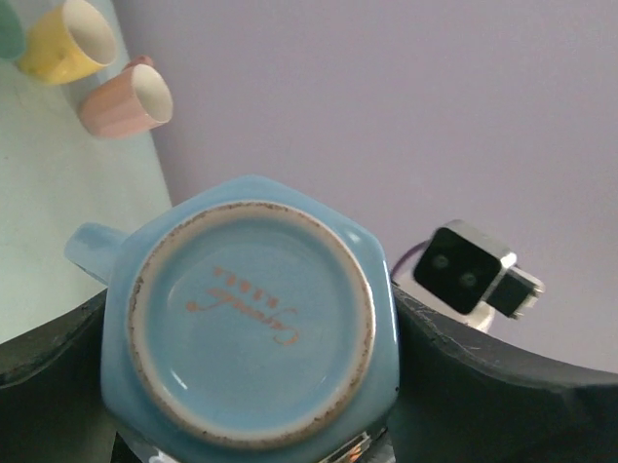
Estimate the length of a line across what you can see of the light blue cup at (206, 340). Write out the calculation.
Actual span ~ 6.2 cm
Edges: (101, 368), (390, 292)
Span in pixels = sqrt((390 - 101)**2 + (368 - 292)**2) = 299 px
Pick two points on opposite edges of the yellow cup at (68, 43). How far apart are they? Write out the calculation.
Actual span ~ 12.2 cm
Edges: (24, 72), (106, 20)
Span in pixels = sqrt((106 - 24)**2 + (72 - 20)**2) = 97 px
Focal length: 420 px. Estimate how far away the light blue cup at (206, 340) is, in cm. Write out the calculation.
Distance from the camera = focal length * actual span / span in pixels = 420 * 6.2 / 299 = 8.7 cm
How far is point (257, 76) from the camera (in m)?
0.692
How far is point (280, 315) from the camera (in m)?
0.083
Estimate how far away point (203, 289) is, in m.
0.084
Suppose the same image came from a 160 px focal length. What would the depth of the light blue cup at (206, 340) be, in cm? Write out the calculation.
Distance from the camera = focal length * actual span / span in pixels = 160 * 6.2 / 299 = 3.3 cm
